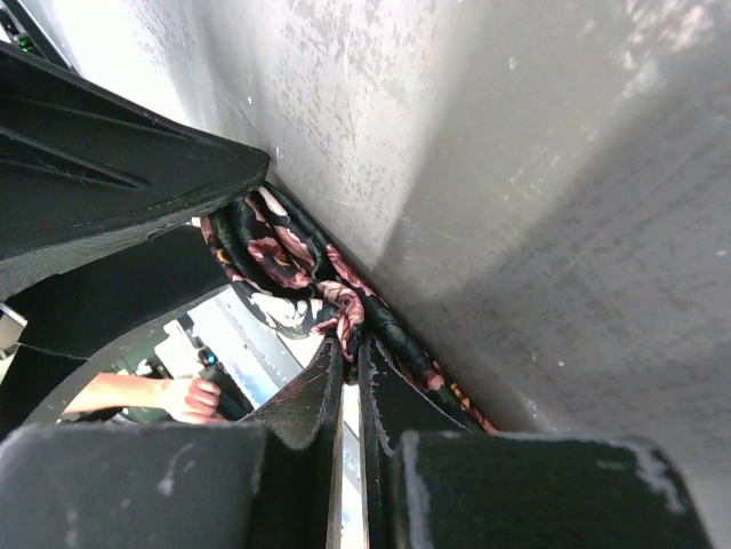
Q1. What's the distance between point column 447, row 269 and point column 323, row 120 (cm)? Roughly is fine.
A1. 4

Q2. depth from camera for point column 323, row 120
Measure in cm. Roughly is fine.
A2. 10

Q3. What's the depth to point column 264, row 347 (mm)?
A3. 348

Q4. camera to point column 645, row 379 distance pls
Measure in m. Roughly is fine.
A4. 0.07

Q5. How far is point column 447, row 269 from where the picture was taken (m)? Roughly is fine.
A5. 0.10

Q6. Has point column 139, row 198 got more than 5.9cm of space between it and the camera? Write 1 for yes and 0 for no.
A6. 1

